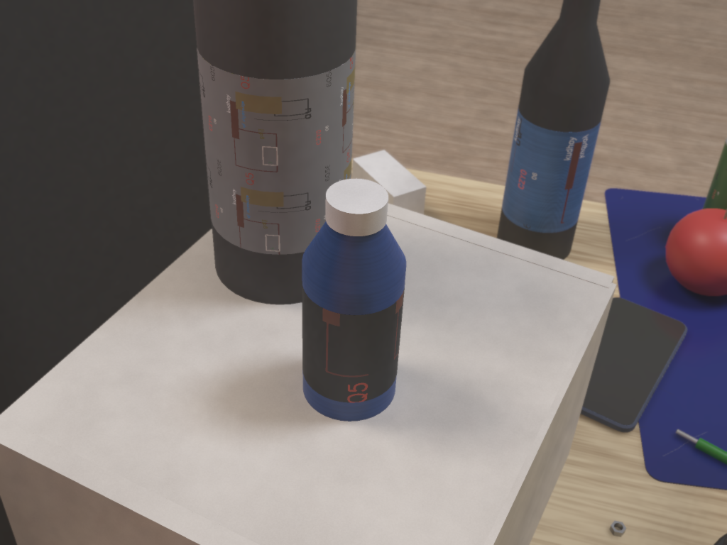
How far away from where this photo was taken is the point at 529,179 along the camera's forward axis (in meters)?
0.833

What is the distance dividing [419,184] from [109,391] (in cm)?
46.7

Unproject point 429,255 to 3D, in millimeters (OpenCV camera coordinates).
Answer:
(45, -12, 608)

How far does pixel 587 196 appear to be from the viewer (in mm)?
2452

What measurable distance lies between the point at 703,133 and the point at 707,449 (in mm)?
2268

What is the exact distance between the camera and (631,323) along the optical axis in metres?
0.808

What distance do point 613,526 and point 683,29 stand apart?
10.178 ft

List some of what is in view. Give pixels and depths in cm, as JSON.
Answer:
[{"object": "phone", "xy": [630, 363], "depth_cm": 76.8}, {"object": "bottle", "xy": [352, 305], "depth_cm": 43.7}]

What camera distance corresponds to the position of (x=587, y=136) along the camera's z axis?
0.801 m

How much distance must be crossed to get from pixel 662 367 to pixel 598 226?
0.217 meters

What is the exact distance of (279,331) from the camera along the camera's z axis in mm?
544

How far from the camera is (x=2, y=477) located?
1.613 ft

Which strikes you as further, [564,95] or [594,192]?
[594,192]

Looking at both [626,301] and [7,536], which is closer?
[7,536]

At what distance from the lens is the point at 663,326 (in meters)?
0.807

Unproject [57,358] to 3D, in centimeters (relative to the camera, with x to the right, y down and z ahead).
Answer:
(-27.1, 7.6, 79.3)

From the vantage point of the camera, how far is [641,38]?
3.281 meters
